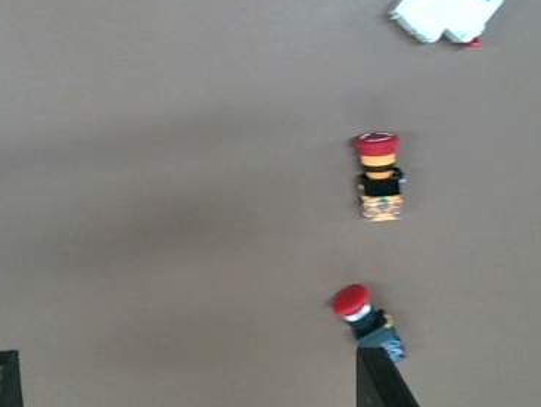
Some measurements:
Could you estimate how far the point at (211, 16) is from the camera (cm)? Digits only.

50.8

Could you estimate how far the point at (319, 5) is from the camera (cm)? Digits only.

50.4

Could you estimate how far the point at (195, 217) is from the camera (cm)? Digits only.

56.1

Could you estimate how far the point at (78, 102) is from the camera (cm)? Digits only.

53.1

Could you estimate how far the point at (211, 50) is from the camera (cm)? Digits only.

51.7

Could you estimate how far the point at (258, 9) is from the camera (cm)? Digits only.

50.6

